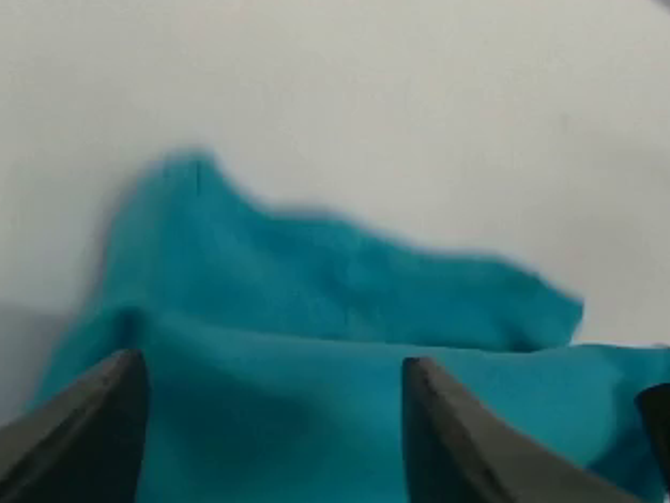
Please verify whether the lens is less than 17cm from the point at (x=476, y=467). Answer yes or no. yes
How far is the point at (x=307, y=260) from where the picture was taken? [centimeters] 30
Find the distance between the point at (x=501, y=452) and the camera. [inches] 4
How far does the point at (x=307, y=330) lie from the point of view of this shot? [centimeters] 29
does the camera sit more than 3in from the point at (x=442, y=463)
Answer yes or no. yes
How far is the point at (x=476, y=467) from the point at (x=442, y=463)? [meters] 0.01
